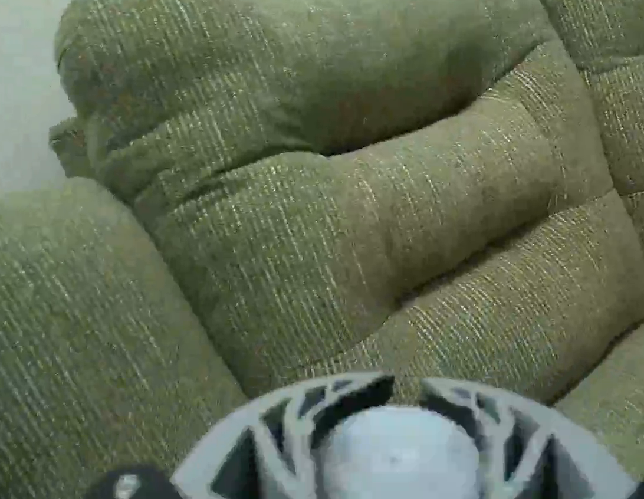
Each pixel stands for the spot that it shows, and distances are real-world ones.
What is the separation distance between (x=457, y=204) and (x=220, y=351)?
0.34 meters

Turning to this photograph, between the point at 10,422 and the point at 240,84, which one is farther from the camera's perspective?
the point at 240,84

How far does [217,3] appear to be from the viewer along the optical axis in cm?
62.7

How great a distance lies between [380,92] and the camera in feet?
2.39

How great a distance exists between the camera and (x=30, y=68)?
860 millimetres

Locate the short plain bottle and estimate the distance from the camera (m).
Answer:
[401, 482], 0.092 m

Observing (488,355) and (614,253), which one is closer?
(488,355)

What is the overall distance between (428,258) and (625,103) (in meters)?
0.45

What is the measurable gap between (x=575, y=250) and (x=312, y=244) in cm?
39.4

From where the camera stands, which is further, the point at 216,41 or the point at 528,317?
the point at 528,317

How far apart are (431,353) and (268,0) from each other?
0.46 m

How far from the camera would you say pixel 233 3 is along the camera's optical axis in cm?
63.9

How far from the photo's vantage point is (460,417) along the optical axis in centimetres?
11.0

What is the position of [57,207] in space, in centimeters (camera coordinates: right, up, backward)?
(-27.9, 4.2, -61.6)

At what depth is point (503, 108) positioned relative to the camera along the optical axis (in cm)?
80.1

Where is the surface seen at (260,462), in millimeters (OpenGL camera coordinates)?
(-11, -35, -96)

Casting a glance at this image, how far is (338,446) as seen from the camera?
0.10 meters

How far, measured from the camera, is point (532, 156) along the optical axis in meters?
0.77
